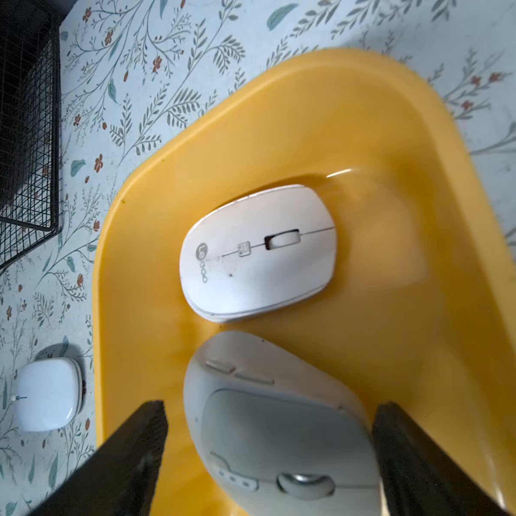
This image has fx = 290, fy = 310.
To touch the grey mouse located at (274, 437), the robot must shift its gripper 0.0 cm to the right, 1.1 cm down and 0.1 cm forward.
